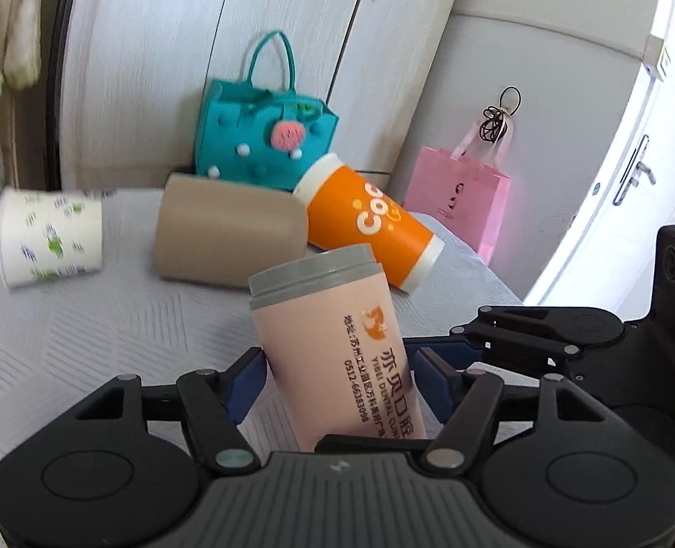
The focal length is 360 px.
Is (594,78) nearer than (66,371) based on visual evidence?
No

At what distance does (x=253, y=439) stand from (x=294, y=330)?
89mm

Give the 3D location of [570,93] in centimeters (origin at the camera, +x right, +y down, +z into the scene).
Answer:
(56.9, -43.8, 65.6)

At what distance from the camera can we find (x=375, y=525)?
4.4cm

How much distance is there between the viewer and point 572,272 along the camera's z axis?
856 mm

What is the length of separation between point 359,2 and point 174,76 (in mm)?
522

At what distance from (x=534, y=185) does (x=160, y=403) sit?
924mm

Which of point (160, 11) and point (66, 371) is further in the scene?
point (160, 11)

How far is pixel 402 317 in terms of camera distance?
0.306 metres

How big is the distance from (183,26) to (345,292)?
81.1 centimetres

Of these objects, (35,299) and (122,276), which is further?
(122,276)

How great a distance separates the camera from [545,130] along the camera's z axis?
74.1 centimetres

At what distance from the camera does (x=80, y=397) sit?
15.3 centimetres

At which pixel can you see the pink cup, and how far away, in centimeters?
[333,354], 12.7 centimeters

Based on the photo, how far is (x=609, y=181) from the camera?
66.8 cm

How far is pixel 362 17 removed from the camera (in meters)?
0.796

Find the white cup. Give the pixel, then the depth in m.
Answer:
(51, 237), 0.180 m

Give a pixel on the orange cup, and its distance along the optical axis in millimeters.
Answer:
(369,224), 306 millimeters

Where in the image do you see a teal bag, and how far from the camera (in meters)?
(263, 133), 0.688 meters

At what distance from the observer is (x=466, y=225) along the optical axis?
35.44 inches

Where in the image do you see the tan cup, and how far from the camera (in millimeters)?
[230, 231], 231 millimeters

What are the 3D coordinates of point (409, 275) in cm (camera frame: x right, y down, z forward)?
(6.3, 0.1, 31.0)

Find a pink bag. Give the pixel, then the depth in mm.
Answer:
(458, 205), 925 mm
